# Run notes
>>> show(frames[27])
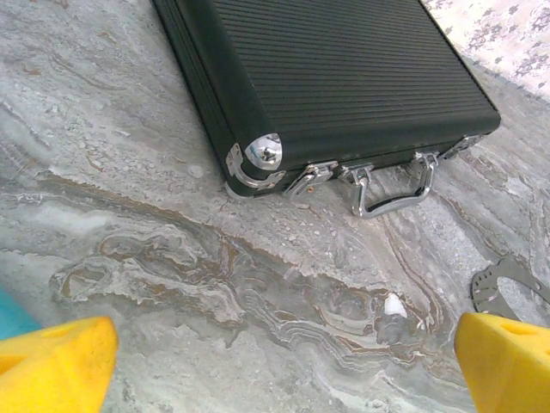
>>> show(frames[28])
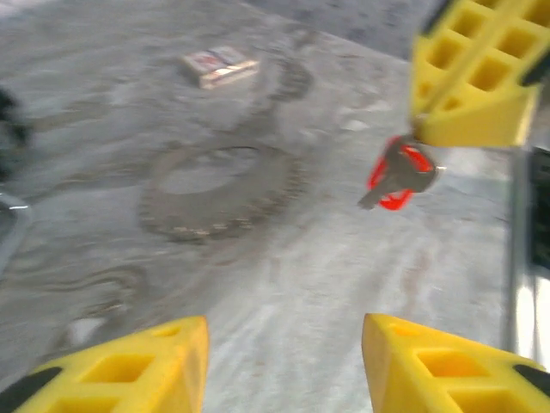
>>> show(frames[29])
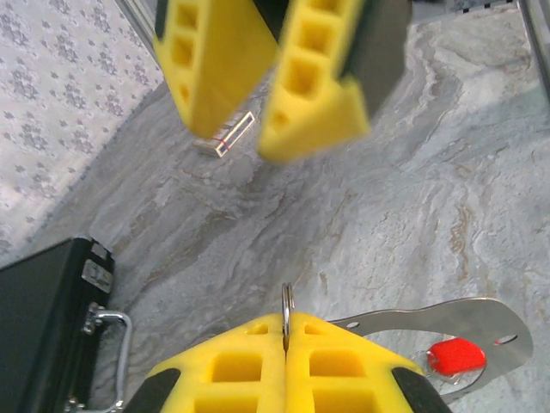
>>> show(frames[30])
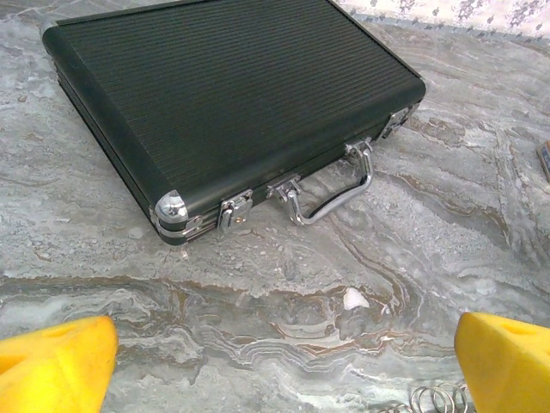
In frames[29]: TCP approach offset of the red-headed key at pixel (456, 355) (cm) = 9.7
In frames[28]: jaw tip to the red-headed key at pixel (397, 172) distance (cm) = 9.2
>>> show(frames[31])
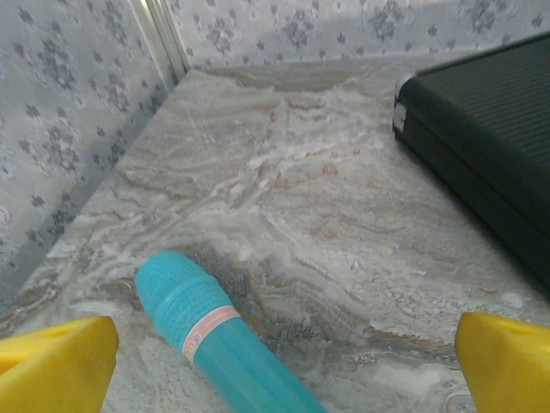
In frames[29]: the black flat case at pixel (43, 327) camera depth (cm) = 31.5
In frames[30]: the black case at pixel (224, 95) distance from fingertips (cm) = 21.6
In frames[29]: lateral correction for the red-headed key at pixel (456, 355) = right
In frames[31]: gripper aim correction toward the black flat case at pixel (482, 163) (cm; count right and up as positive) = (12.3, 0.7)
